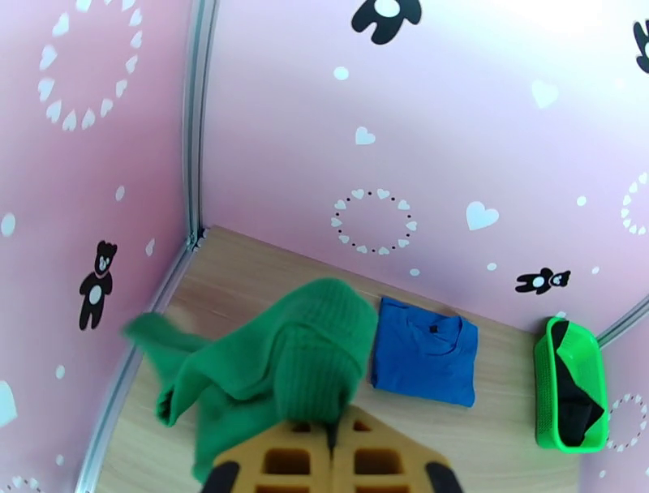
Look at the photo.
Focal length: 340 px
Q: the spot at pixel x=347, y=30 further than 60 cm from cam
A: no
Q: Let me check the distance from the spot at pixel x=316, y=68 to the spot at pixel x=161, y=183. In centimetres, please. Round it.
A: ~33 cm
Q: Tell me how far into the scene the spot at pixel x=161, y=183 sits, measured from the camera. In centimetres, please. Round it.
A: ~54 cm
Q: Which is at a greater distance from the camera, the spot at pixel x=221, y=57 or the spot at pixel x=461, y=173?
A: the spot at pixel x=461, y=173
Q: What's the distance to the spot at pixel x=316, y=68 from the camera position in centimetres? Round it.
A: ~46 cm
